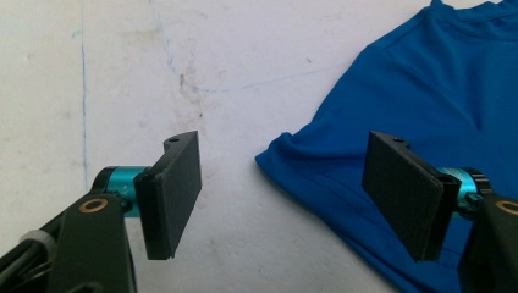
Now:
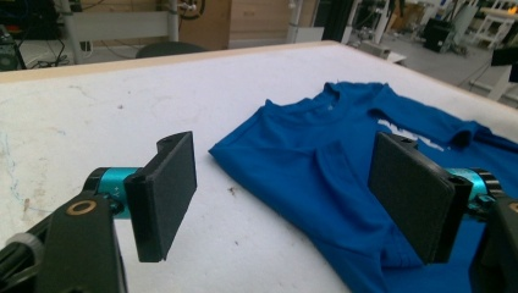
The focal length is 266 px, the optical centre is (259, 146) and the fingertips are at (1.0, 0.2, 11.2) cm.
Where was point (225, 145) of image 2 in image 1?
[380, 49]
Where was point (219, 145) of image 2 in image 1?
[371, 48]
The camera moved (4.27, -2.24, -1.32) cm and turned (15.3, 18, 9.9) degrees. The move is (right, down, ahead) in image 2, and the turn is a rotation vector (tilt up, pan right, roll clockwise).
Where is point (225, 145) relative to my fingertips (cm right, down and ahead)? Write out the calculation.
Match in image 1: (380, 49)
Lens distortion: small
Without the rotation = (380, 49) rotated by (-15.3, -18, -9.9) degrees = (275, 118)
Disparity in x = 275 - 225 = 50 px
Pixels from centre = 275 - 259 = 16 px
Depth = (focal length × move right - pixels from centre × move ahead) / disparity = (266 × 4.27 - 16 × (-1.32)) / 50 = (1135.82 - (-21.12)) / 50 = 1156.94 / 50 = 23.1 cm
Right of the camera = (x - centre x) × depth / focal length = (225 - 259) × 23.1 / 266 = -3.0 cm
Down from the camera = (y - centre y) × depth / focal length = (145 - 146) × 23.1 / 266 = -0.1 cm
Offset = (right, down, depth) - fingertips = (-3.0, -0.1, 23.1) - (1.0, 0.2, 11.2) = (-4.0, -0.3, 11.9) cm
Between the fingers? no
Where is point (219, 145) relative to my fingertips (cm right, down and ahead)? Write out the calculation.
Match in image 1: (371, 48)
Lens distortion: small
Without the rotation = (371, 48) rotated by (-15.3, -18, -9.9) degrees = (268, 118)
Disparity in x = 268 - 219 = 49 px
Pixels from centre = 268 - 259 = 9 px
Depth = (focal length × move right - pixels from centre × move ahead) / disparity = (266 × 4.27 - 9 × (-1.32)) / 49 = (1135.82 - (-11.88)) / 49 = 1147.7 / 49 = 23.4 cm
Right of the camera = (x - centre x) × depth / focal length = (219 - 259) × 23.4 / 266 = -3.5 cm
Down from the camera = (y - centre y) × depth / focal length = (145 - 146) × 23.4 / 266 = -0.1 cm
Offset = (right, down, depth) - fingertips = (-3.5, -0.1, 23.4) - (1.0, 0.2, 11.2) = (-4.5, -0.3, 12.2) cm
Between the fingers? no
